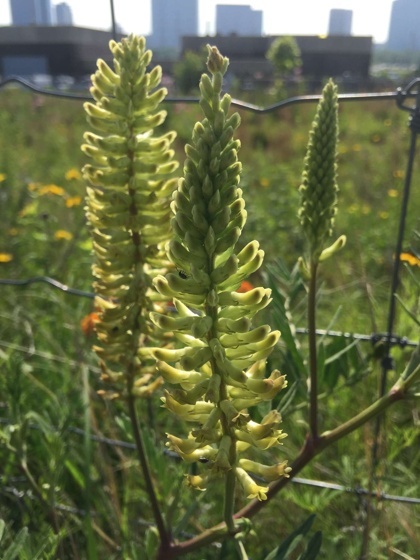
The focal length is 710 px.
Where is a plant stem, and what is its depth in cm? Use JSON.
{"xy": [313, 352], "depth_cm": 26.4}
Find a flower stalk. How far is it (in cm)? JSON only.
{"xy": [129, 223], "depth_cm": 26.0}
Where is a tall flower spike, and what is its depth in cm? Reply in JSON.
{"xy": [217, 301], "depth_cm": 20.5}
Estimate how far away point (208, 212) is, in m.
0.201
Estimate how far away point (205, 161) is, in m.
0.198
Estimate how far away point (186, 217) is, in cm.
20.2
